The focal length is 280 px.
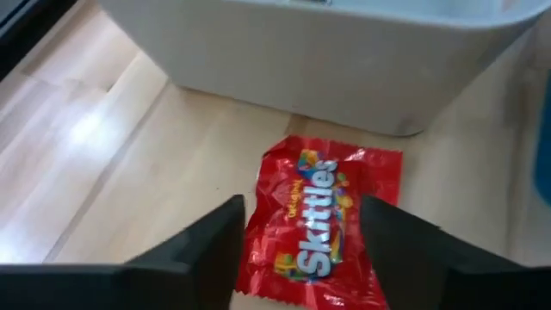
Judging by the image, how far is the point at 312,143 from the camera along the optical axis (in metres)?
0.151

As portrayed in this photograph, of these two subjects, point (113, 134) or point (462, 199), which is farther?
point (113, 134)

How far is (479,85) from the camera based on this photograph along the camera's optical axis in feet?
0.520

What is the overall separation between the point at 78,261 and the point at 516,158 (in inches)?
9.24

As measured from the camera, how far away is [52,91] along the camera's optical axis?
20.2 cm

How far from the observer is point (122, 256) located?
14.6cm

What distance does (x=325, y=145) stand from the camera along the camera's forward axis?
15.0 cm

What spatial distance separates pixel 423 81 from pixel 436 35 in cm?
2.3

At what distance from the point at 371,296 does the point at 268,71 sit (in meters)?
0.111

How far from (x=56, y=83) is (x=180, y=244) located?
0.212 meters

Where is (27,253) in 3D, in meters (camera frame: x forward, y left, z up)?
(0.154, 0.140, -0.054)

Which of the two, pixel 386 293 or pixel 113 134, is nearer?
pixel 386 293

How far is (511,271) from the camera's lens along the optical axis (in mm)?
43

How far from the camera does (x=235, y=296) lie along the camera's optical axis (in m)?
0.131

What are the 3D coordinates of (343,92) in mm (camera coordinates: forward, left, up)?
(127, -30, 30)

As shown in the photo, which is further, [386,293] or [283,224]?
[283,224]

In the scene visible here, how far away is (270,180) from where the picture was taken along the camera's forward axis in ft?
0.480

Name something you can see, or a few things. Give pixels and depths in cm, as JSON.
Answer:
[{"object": "red packet", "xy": [323, 219], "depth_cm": 13.4}]
